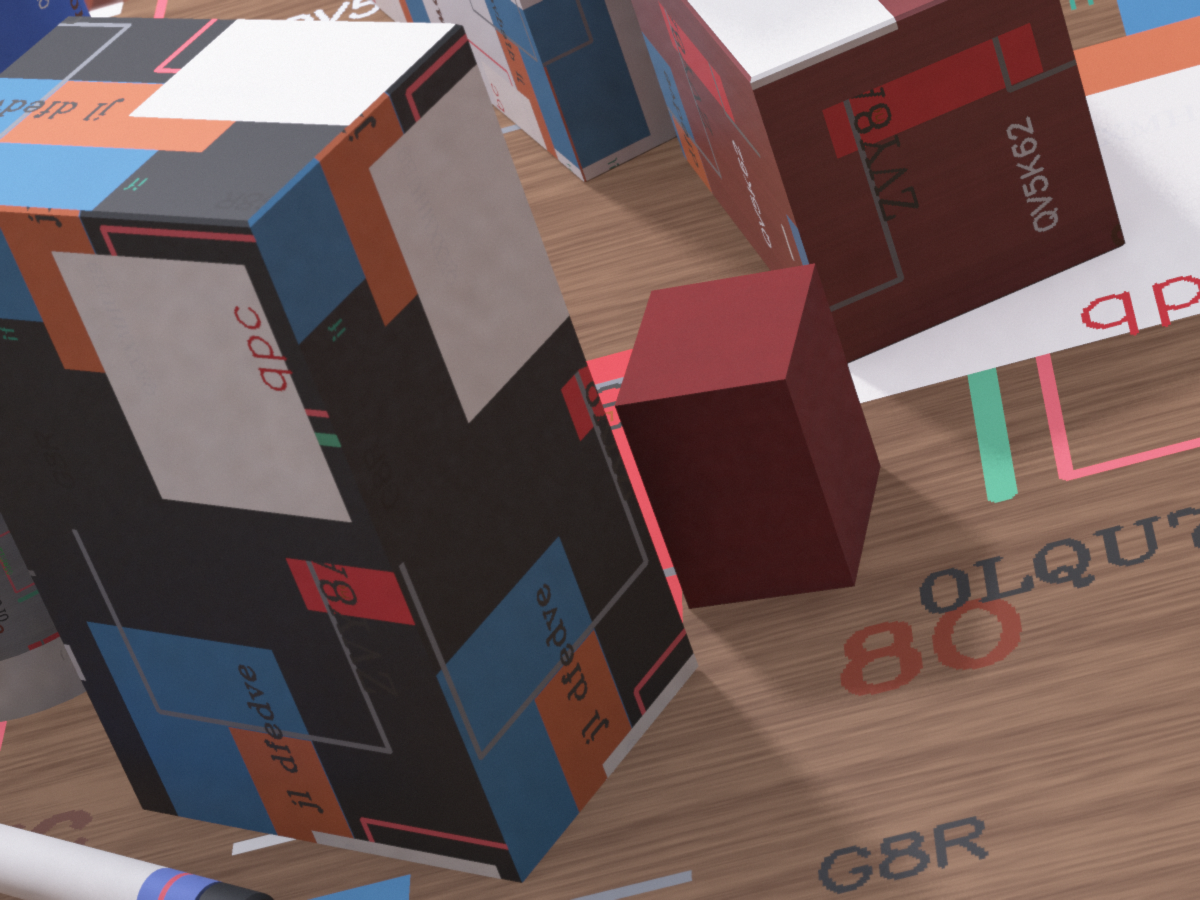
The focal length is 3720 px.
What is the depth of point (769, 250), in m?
0.836
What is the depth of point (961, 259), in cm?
80.0
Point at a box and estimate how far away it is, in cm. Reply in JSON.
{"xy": [315, 440], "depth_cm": 63.9}
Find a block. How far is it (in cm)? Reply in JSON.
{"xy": [750, 437], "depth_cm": 71.9}
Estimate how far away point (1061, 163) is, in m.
0.796
